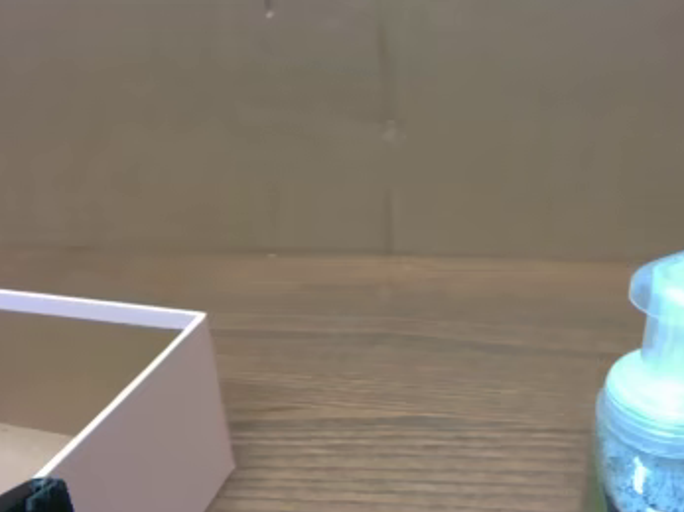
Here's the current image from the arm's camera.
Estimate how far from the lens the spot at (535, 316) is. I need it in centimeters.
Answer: 51.1
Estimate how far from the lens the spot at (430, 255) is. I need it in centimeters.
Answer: 62.7
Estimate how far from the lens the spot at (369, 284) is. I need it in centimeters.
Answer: 58.4
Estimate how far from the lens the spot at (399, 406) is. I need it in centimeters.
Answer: 41.4
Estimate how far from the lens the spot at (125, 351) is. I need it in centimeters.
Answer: 36.5
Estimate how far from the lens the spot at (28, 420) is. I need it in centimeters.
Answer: 41.7
